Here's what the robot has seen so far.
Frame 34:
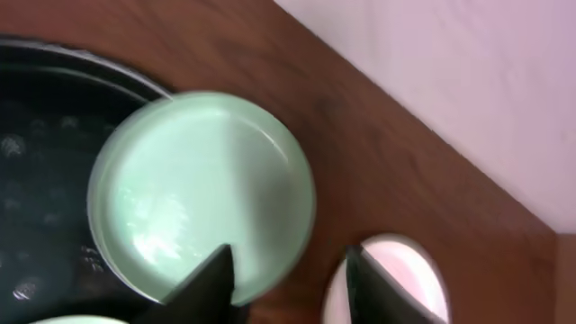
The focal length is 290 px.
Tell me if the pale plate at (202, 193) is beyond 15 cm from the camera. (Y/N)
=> Y
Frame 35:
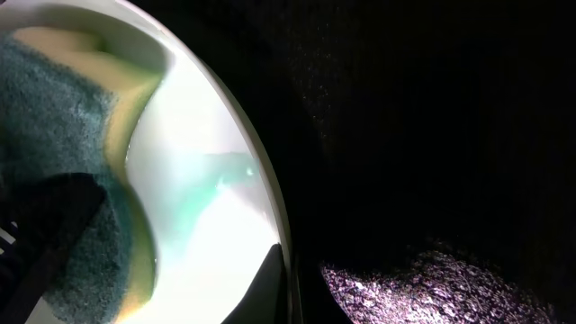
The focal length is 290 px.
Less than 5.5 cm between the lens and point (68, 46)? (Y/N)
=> N
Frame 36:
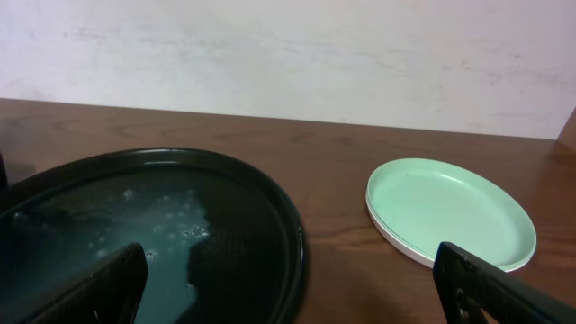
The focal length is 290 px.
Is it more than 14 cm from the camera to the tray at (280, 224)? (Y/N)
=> Y
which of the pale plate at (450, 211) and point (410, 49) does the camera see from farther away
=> point (410, 49)
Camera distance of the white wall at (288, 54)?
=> 54.7 cm
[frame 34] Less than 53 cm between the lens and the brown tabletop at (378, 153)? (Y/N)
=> Y
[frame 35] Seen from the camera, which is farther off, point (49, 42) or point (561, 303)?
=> point (49, 42)
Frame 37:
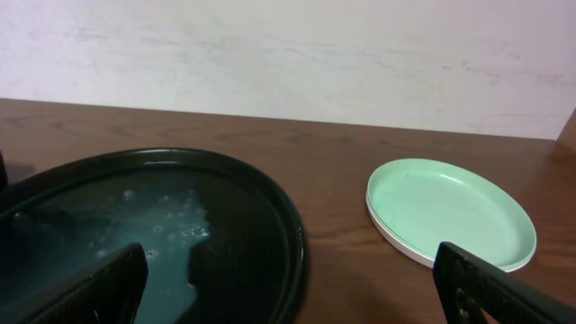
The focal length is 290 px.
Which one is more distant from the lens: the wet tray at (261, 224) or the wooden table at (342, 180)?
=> the wooden table
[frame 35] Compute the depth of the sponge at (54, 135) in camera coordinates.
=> 12.4 cm
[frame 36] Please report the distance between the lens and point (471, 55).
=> 53.5 cm
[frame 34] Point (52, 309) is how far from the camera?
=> 22.2 cm
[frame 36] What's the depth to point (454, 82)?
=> 56.2 cm
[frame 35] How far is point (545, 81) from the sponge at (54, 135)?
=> 17.0 cm
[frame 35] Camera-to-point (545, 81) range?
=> 6.9 cm
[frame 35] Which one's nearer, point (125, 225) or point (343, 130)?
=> point (343, 130)
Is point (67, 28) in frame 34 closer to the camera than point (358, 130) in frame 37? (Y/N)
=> Y
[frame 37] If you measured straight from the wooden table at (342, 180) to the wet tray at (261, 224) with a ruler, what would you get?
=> 15.5 cm
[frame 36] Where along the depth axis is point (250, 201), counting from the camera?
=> 38.0 cm
